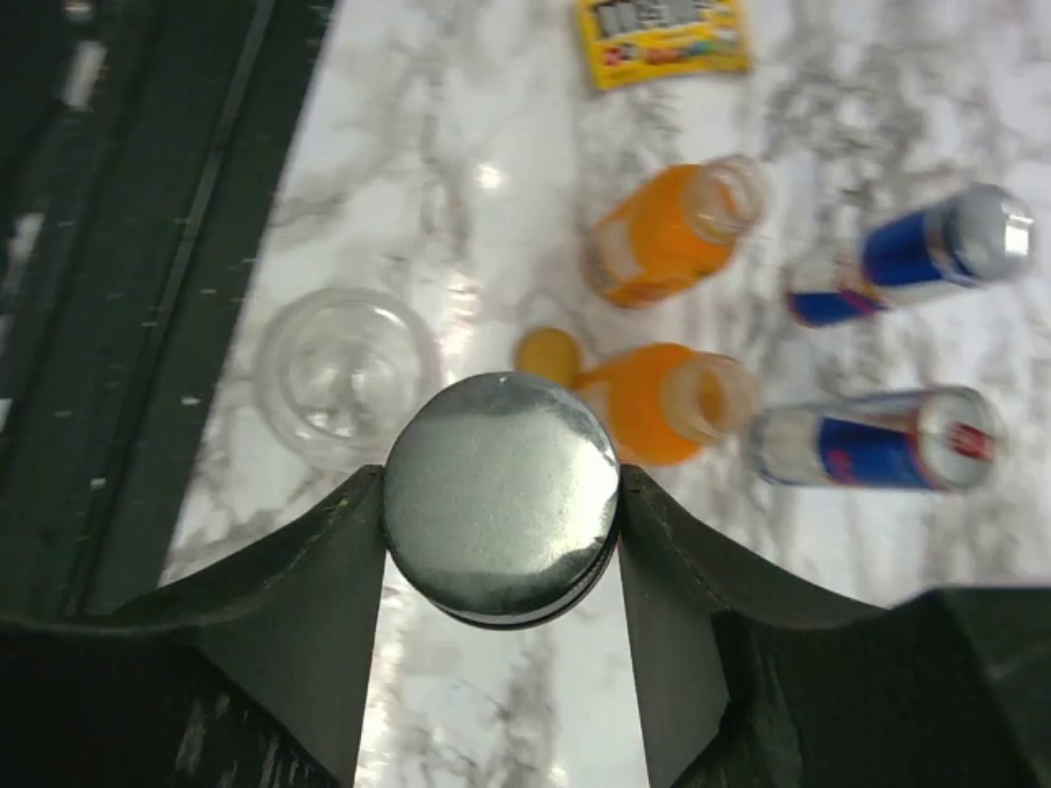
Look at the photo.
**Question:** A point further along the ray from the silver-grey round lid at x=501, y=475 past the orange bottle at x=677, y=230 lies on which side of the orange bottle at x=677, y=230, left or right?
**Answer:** Right

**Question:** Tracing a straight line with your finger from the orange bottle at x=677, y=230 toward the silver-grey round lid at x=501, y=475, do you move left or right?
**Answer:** Left

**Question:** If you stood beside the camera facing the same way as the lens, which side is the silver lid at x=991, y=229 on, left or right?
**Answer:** Right

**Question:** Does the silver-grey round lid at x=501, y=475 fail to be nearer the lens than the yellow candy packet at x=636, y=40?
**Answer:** No

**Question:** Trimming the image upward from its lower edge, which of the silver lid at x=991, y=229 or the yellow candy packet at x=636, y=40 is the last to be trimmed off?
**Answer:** The yellow candy packet

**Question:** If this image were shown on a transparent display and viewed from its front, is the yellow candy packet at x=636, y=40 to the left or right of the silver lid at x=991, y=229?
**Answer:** Left

